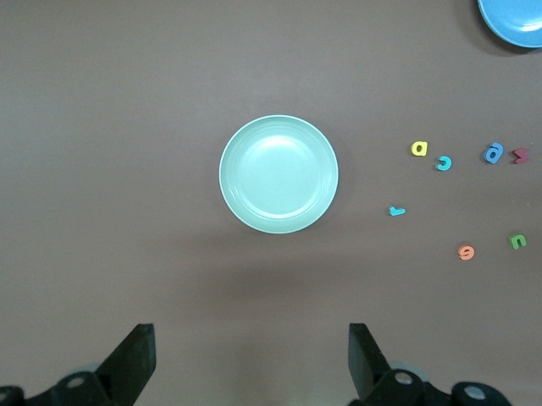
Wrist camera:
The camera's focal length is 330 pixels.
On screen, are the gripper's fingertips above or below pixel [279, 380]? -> Above.
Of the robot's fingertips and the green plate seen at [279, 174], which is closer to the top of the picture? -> The green plate seen at [279, 174].
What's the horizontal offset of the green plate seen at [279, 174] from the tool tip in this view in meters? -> Right 0.02 metres.
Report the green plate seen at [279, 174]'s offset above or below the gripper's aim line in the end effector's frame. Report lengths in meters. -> Up 0.08 metres.
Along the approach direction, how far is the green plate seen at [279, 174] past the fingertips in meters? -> 0.41 metres.
